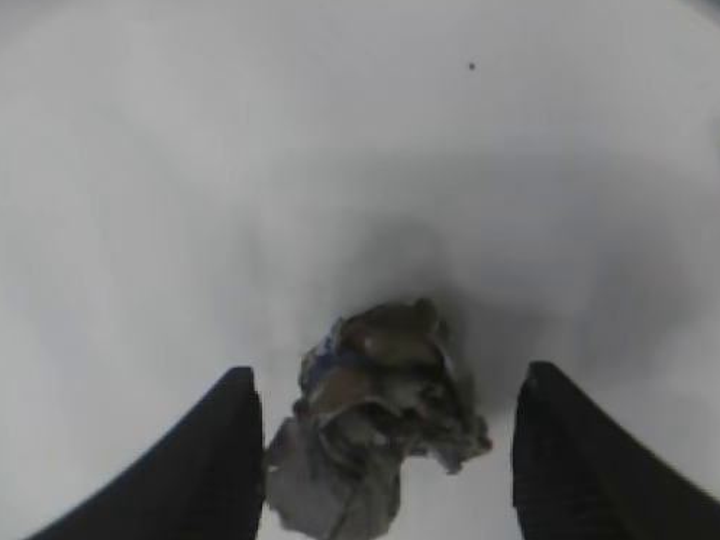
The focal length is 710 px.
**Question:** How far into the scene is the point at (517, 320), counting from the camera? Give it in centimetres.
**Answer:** approximately 13.0 cm

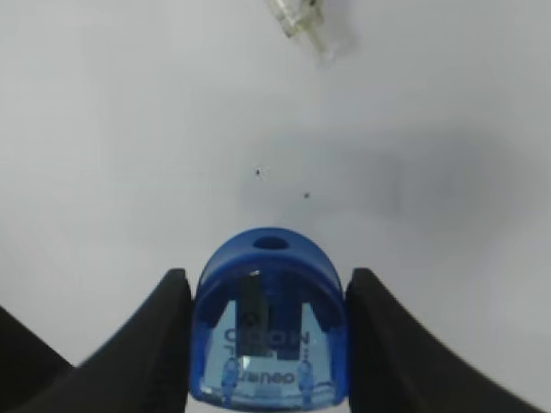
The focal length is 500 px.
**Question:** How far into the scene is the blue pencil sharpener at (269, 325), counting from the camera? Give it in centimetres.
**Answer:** approximately 11.3 cm

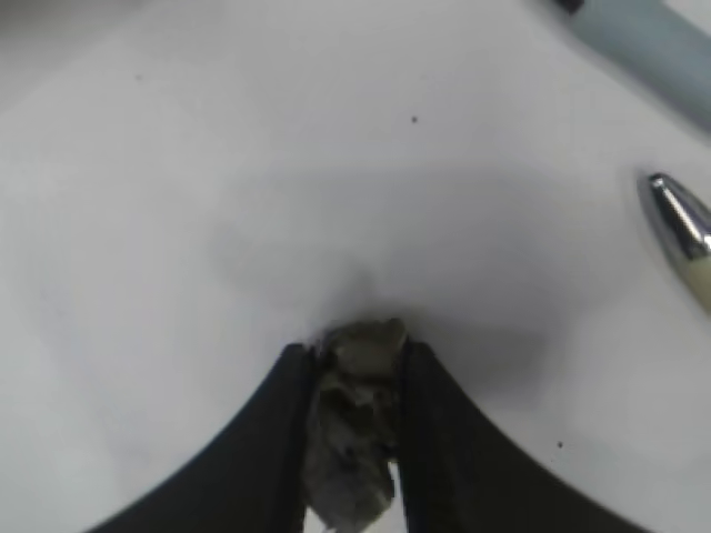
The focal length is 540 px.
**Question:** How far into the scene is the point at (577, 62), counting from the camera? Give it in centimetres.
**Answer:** approximately 9.8 cm

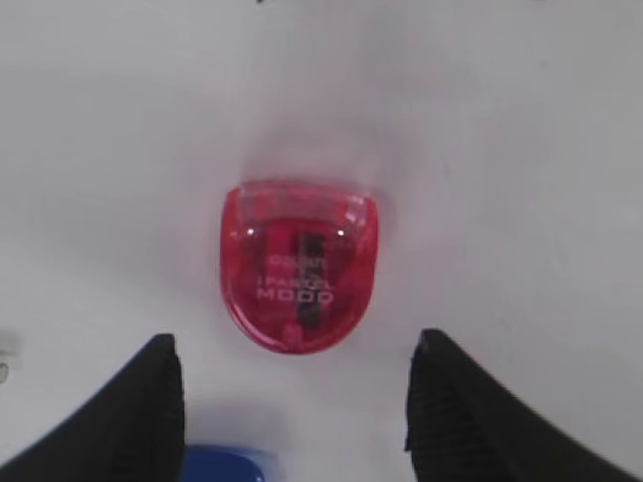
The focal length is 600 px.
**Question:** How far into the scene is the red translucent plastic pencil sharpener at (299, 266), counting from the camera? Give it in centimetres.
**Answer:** approximately 13.7 cm

